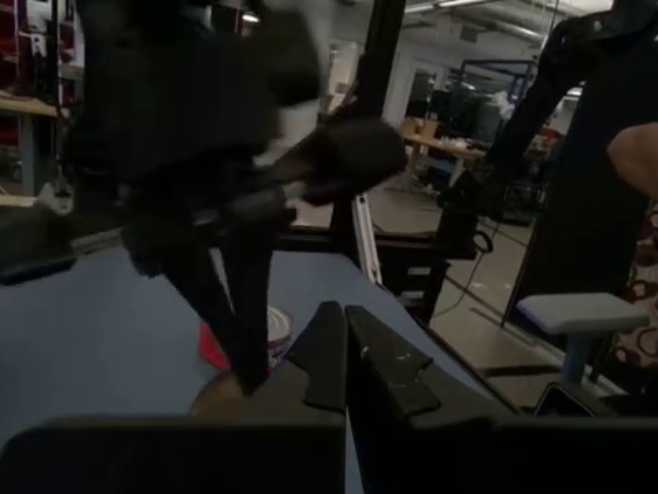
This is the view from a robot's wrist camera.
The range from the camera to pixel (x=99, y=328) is 39.2 centimetres.
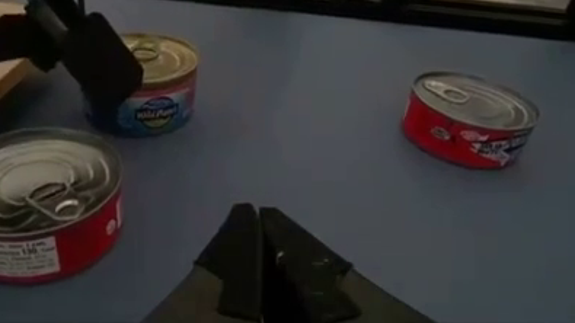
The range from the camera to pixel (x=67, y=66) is 19.5 centimetres.
